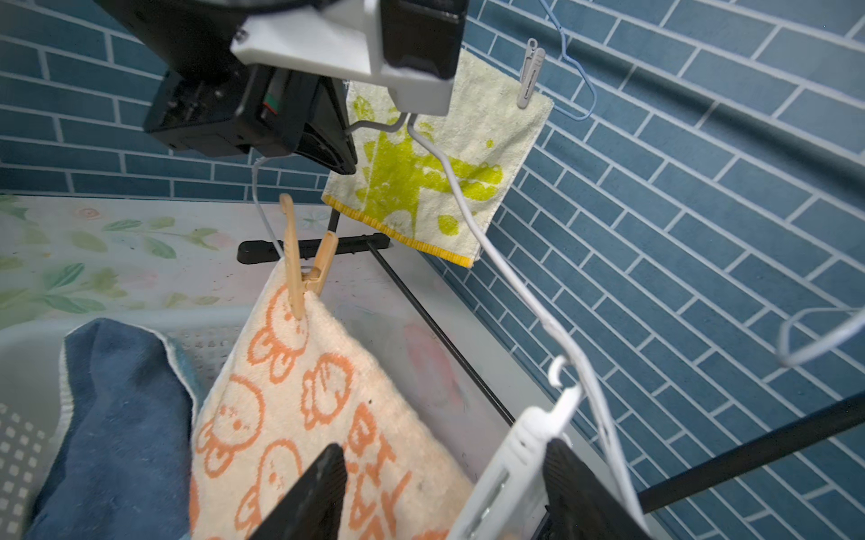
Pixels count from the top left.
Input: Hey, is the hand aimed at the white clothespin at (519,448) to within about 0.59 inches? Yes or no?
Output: No.
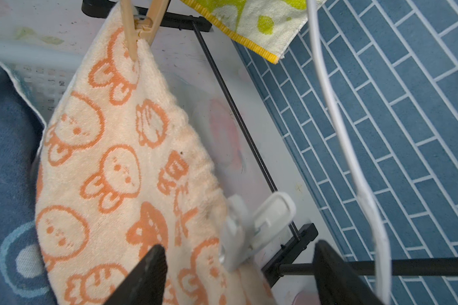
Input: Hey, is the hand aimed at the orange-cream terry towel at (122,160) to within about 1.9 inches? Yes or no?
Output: No.
